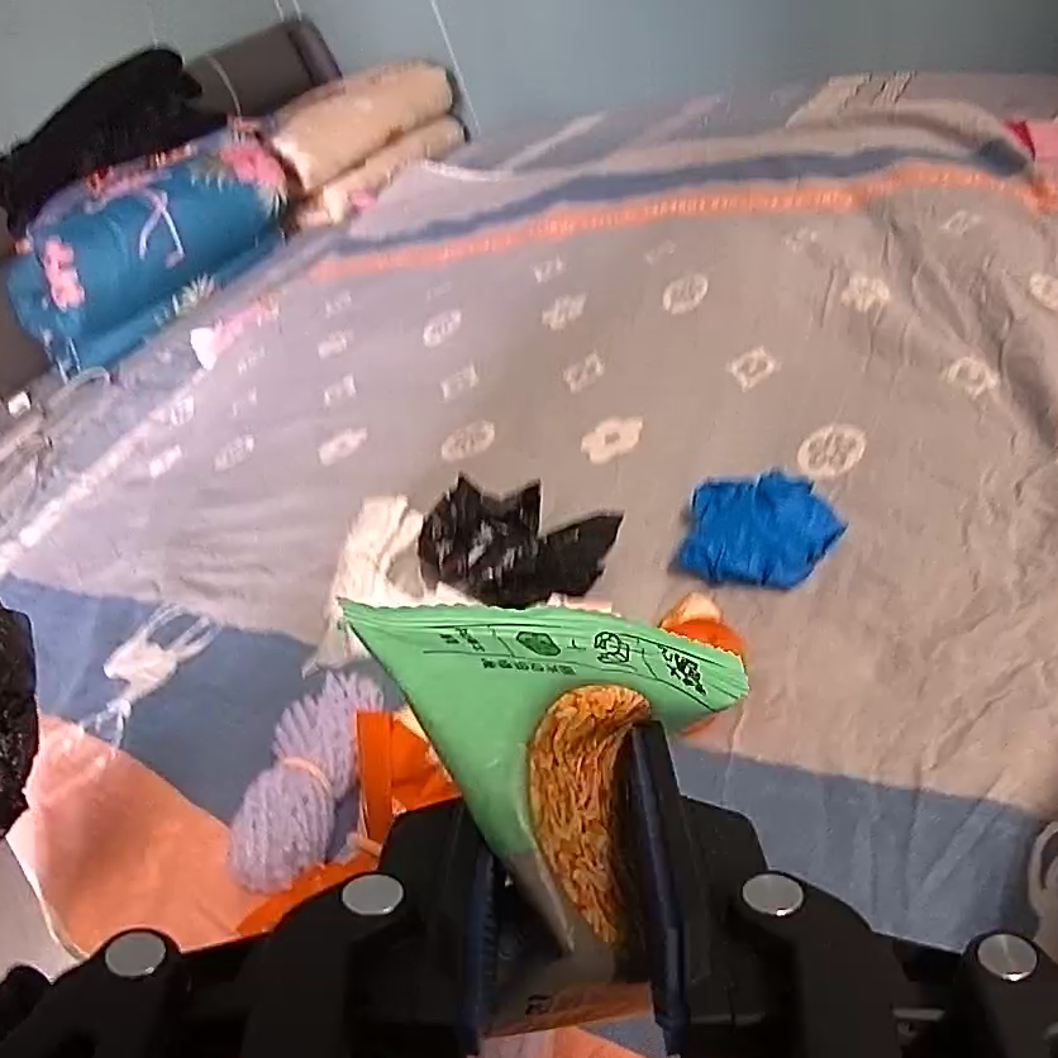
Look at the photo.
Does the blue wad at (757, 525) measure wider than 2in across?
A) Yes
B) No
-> A
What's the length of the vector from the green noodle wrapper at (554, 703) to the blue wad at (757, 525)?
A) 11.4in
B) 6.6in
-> A
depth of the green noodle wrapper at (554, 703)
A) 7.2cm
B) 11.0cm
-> B
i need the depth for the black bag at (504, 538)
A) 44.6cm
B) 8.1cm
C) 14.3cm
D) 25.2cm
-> A
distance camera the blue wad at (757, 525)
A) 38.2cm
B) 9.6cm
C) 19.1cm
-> A
